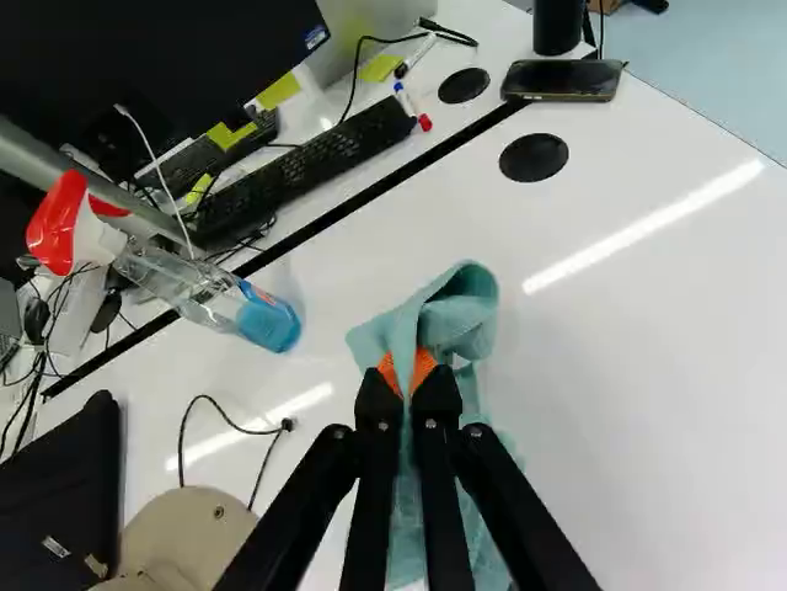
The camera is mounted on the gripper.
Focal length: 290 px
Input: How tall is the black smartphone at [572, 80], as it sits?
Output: 17 millimeters
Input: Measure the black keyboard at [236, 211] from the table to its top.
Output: 39 millimeters
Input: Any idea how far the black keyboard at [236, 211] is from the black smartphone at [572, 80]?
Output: 582 millimeters
